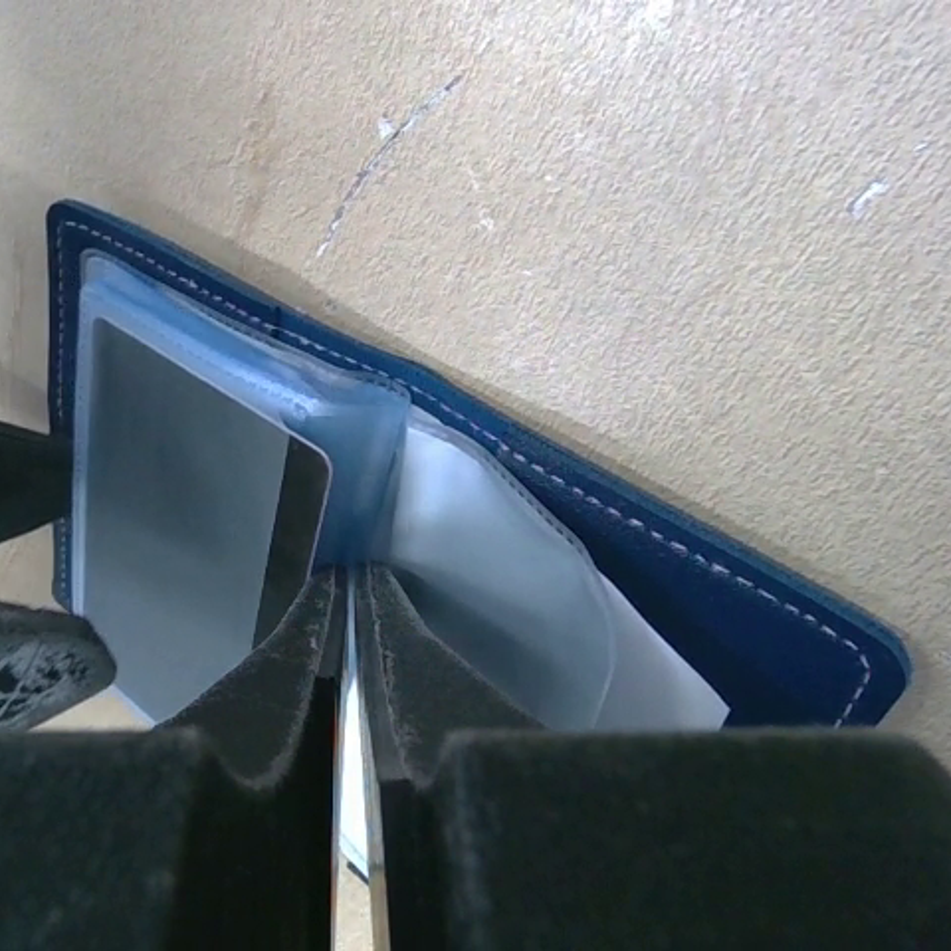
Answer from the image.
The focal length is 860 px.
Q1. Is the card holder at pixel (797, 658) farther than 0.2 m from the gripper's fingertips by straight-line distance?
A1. no

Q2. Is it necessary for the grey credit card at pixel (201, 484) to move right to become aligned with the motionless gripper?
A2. yes

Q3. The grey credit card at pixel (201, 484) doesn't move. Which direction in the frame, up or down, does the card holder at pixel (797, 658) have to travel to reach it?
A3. up

